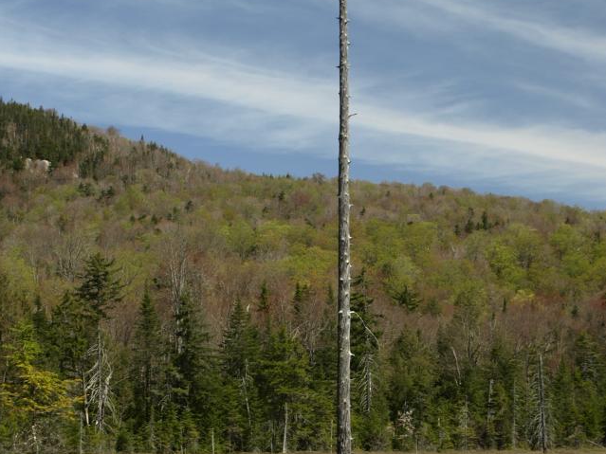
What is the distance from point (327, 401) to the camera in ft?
252

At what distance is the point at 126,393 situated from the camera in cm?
7873

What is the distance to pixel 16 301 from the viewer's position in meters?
75.0

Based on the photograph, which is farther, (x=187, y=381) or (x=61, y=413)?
(x=187, y=381)

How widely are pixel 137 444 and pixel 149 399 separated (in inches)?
308

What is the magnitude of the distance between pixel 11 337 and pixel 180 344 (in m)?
16.2

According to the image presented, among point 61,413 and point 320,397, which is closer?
point 61,413

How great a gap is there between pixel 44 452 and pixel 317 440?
51012 millimetres

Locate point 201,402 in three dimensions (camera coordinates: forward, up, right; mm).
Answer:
(74790, -16091, -9300)

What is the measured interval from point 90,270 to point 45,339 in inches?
340

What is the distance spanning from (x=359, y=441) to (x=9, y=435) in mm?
34587

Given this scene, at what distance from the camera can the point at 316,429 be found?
7570cm

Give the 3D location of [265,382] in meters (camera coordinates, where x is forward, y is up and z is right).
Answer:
(76.36, -14.59, -3.55)

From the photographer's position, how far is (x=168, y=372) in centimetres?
7601

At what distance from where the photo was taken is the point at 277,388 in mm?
72400

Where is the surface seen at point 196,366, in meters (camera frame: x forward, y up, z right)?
(76.14, -13.02, -9.91)

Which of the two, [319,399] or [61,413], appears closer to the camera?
[61,413]

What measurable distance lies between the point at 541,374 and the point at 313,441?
21.9 m

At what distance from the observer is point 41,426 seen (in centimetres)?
2660

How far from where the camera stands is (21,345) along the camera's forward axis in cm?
2779

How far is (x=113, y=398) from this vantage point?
251 feet
